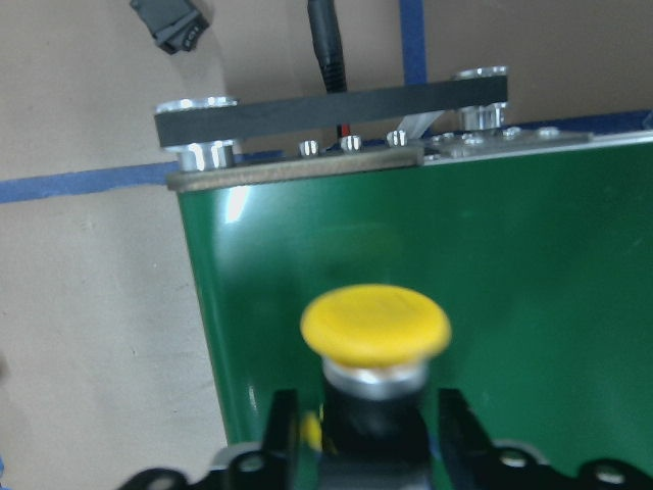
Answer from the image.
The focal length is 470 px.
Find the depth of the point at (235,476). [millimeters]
around 107 mm
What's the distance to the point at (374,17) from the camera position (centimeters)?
around 20.1 cm
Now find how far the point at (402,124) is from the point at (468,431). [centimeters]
around 11.7 cm
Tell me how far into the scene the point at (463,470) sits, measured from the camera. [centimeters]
around 12.2 cm
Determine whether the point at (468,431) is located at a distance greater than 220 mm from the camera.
no
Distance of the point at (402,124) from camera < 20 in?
yes
